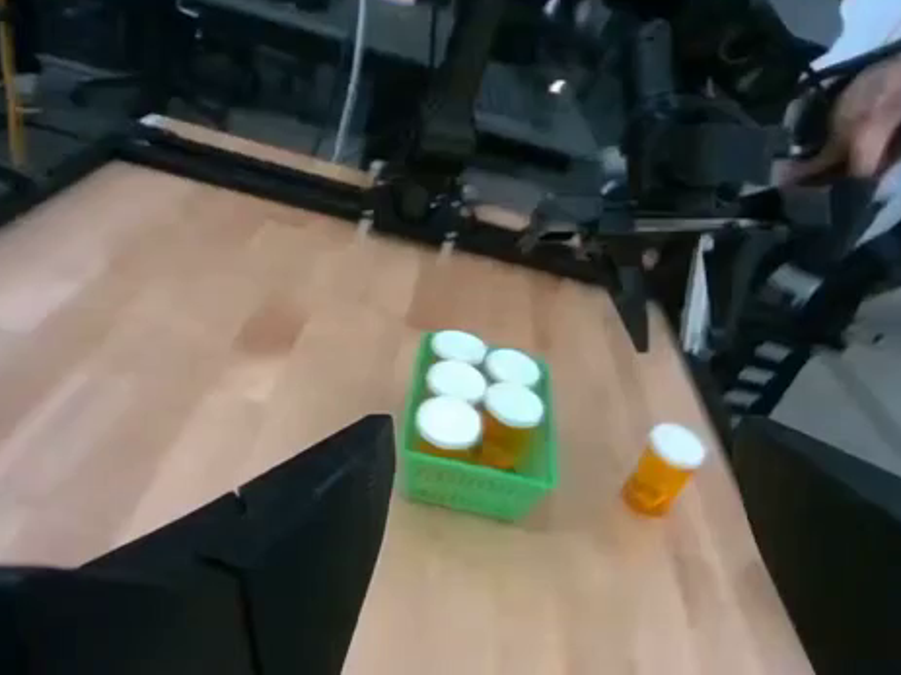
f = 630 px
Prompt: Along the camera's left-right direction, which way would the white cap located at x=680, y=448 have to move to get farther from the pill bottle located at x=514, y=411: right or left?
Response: Right.

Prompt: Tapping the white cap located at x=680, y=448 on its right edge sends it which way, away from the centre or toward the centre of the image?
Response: Toward the centre.

